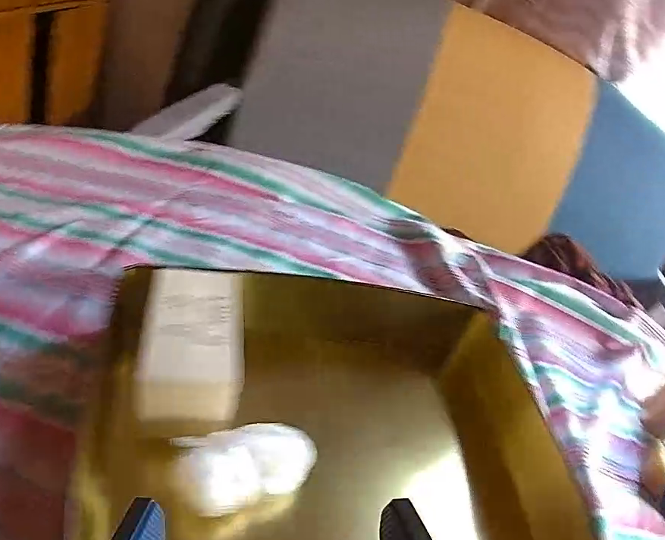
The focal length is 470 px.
Input: From where this photo was taken, how far away is the white carton at pixel (x=191, y=346)?
a. 5.6 centimetres b. 11.4 centimetres c. 23.2 centimetres d. 47.1 centimetres
Output: c
Input: between the shiny gold box at pixel (x=502, y=384) and the crumpled white bag at pixel (x=244, y=468) which is further from camera
a. the shiny gold box b. the crumpled white bag
Output: a
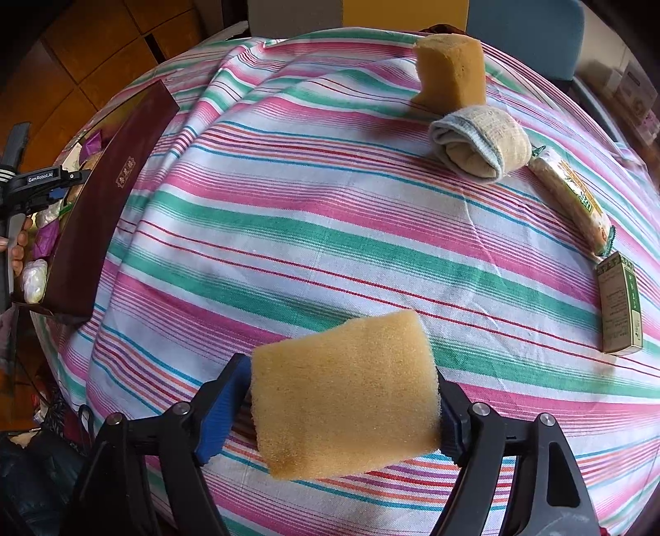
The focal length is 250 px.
Input: From where this photo was taken, how far away is the yellow sponge at pixel (x=342, y=396)?
a. 14.8 centimetres b. 8.7 centimetres
Output: b
Input: between point (x=355, y=465) and point (x=288, y=485) which is further from camera
a. point (x=288, y=485) b. point (x=355, y=465)
Output: a
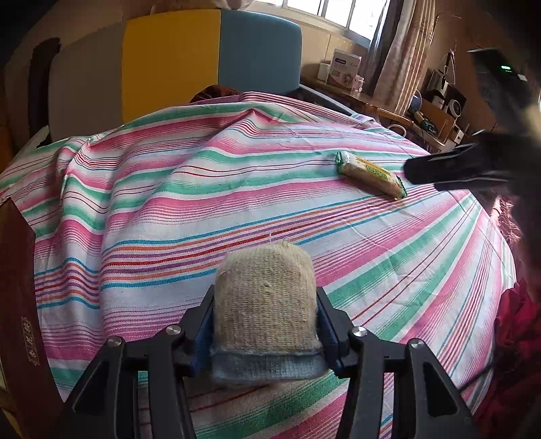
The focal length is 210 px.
Input: From where this photo was taken, how far away is the cluttered wooden desk at pixel (x=396, y=118)?
a. 154.6 centimetres b. 56.0 centimetres c. 78.6 centimetres d. 110.2 centimetres
Output: c
Input: between the striped tablecloth at pixel (x=203, y=216) and the blue hem at pixel (x=269, y=367) which is further from camera
a. the striped tablecloth b. the blue hem
Output: a
